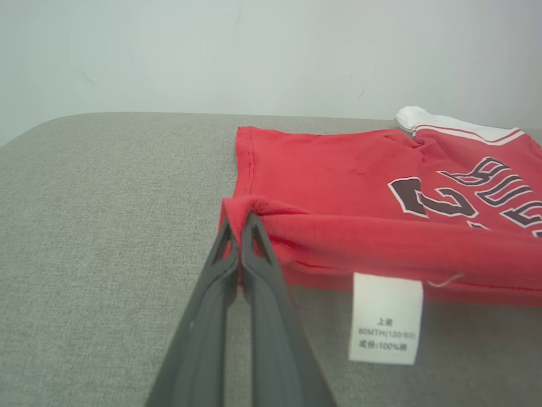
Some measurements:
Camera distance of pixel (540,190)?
around 0.294 metres
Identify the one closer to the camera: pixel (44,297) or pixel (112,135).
pixel (44,297)
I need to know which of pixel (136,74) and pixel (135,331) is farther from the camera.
pixel (136,74)
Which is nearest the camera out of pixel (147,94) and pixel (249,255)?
pixel (249,255)
